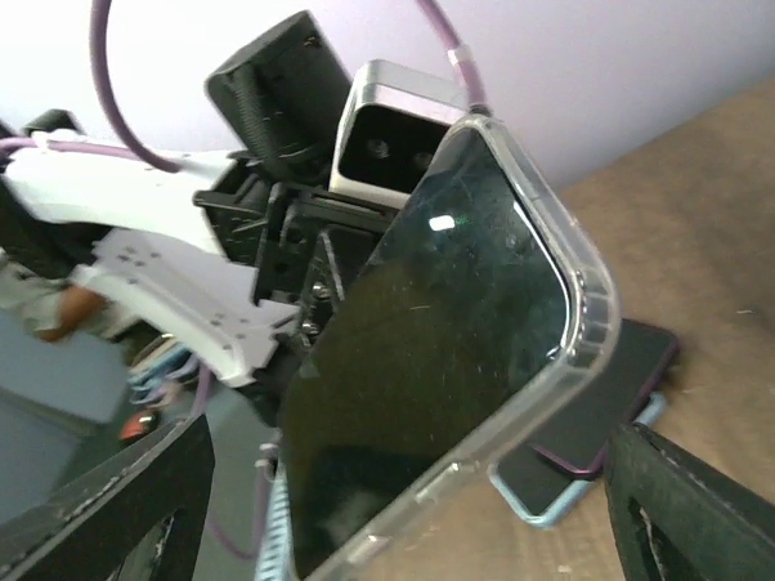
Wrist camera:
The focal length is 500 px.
Would moving right or moving left take the gripper away from the phone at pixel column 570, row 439?
Answer:
left
Seen from the camera, does the phone have to move closer or farther to get over to the case at pixel column 594, row 326?
Answer:
closer
Is moving the gripper left a move away from the case at pixel column 594, row 326?
Answer:
Yep
Against the case at pixel column 594, row 326, is the phone down or up in the picture?
Answer:
down
